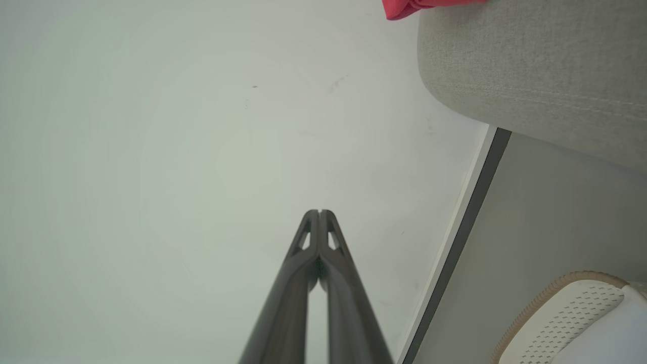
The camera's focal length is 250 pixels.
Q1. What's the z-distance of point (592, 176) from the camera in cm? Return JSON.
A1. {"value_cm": 40.3}

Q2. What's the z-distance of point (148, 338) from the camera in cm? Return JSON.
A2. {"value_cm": 80.0}

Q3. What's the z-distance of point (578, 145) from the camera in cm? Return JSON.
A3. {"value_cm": 19.4}

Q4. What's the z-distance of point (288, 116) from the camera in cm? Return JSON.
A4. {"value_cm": 52.9}

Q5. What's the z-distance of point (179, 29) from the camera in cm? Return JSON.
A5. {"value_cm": 45.0}

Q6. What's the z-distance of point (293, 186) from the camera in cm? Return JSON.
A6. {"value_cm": 59.8}

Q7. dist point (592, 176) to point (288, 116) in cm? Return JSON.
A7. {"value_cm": 57.7}

